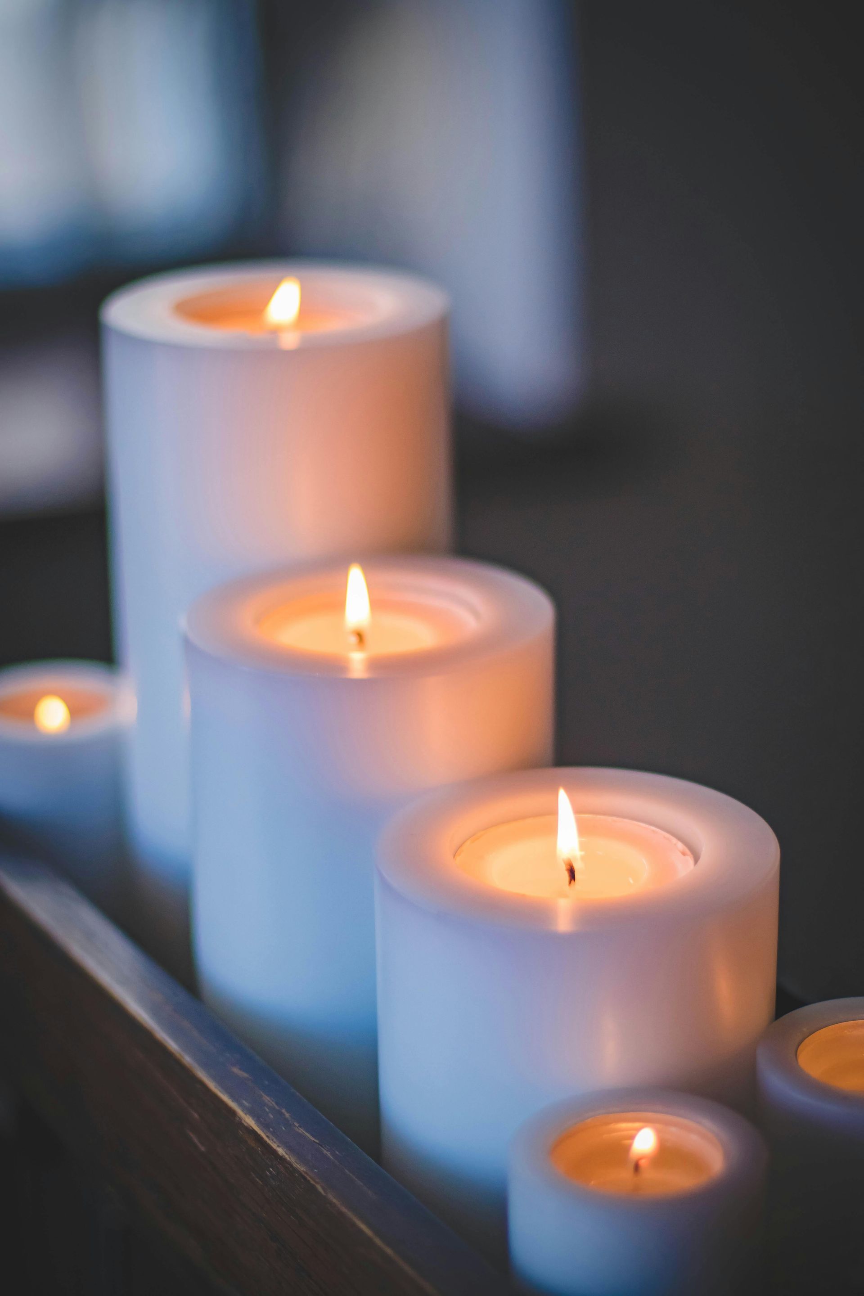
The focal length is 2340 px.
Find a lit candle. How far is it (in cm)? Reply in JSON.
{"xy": [253, 476], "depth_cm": 64.1}
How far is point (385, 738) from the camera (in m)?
0.565
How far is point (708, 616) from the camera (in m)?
0.822
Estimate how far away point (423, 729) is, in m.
0.566
